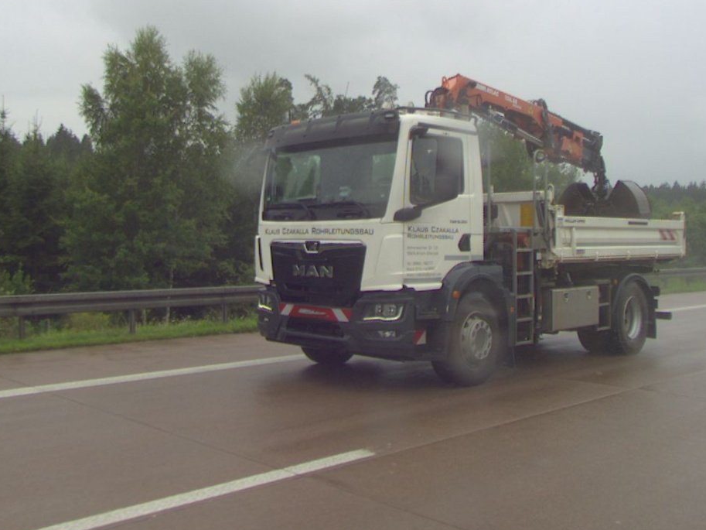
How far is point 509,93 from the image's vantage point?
1078 centimetres

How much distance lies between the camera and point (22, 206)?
33342mm

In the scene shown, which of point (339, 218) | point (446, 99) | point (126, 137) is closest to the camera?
point (339, 218)

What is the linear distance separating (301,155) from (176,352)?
3127 mm

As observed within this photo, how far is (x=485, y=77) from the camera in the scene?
10367 mm

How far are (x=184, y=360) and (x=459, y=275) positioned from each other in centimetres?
361

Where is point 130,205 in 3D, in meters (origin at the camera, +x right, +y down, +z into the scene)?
(-8.49, -2.19, 28.46)

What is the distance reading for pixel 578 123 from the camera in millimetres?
12540

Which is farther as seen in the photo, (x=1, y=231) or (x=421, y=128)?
(x=1, y=231)

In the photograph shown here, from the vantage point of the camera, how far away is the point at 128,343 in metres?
11.6

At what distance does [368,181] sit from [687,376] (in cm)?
421

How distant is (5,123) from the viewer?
36.4m

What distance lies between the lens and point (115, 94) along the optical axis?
3071 centimetres

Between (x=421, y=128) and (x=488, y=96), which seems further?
(x=488, y=96)

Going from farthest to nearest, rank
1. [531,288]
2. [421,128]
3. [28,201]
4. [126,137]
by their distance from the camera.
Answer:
[28,201] > [126,137] > [531,288] > [421,128]

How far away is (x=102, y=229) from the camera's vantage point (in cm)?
2858

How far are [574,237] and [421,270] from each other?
286 centimetres

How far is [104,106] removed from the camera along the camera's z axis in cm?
3173

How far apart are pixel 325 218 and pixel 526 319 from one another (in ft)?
8.60

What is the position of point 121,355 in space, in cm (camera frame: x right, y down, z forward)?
(-307, 117, 994)

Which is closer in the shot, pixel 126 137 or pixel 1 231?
pixel 126 137

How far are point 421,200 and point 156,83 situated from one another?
85.9ft

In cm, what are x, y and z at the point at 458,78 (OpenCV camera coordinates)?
(136, -236, 1032)
